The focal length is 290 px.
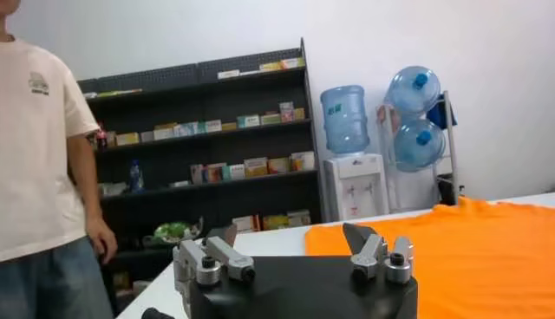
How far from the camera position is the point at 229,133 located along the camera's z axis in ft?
6.12

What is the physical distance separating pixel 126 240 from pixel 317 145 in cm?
142.5

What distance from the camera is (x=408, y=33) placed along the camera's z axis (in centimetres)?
196.0

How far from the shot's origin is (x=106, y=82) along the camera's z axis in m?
1.99

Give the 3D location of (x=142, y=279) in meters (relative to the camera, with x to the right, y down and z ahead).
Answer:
(-0.969, 0.825, 1.990)

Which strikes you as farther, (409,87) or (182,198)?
(182,198)

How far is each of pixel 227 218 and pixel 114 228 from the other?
824 millimetres

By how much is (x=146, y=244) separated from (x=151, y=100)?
94.5 cm

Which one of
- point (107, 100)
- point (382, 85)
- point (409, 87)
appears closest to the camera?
point (409, 87)

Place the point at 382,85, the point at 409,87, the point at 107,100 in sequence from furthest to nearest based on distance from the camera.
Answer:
the point at 382,85 > the point at 107,100 > the point at 409,87

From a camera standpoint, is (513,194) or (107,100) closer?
(107,100)

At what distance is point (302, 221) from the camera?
6.218 ft

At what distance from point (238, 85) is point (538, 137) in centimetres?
213.1

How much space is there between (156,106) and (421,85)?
167.5 centimetres

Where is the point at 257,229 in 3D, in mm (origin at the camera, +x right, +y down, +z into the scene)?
(-150, 451, 1921)

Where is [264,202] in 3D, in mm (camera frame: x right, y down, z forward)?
(-107, 280, 1995)

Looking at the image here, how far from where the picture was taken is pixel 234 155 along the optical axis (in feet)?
6.56

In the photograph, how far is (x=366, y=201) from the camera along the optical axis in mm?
1667

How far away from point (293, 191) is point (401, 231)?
4.563 ft

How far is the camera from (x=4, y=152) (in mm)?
592

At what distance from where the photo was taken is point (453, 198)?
177.8 cm

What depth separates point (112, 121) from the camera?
199.2 centimetres
